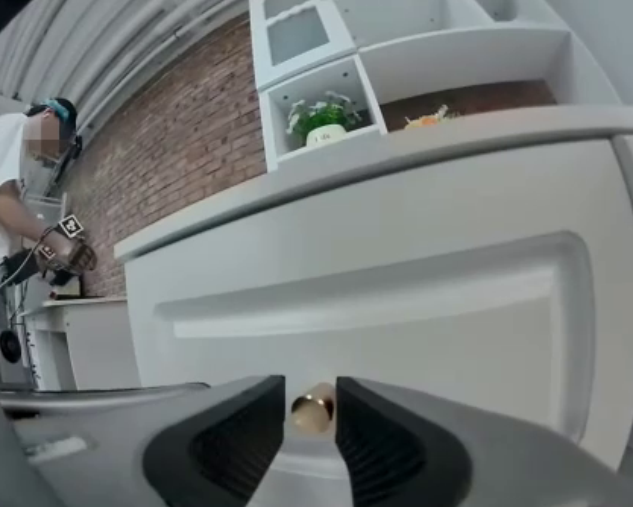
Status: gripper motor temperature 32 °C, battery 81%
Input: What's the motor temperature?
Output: The gripper motor temperature is 32 °C.
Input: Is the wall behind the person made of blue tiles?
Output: No, it's brown brick.
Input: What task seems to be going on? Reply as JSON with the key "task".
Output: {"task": "gripping the knob on a white cabinet front, perhaps to open it"}
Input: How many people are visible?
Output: There is one person visible.
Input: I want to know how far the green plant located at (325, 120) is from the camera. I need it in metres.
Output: 0.557
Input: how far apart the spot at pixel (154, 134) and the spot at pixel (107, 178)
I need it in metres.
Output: 0.667
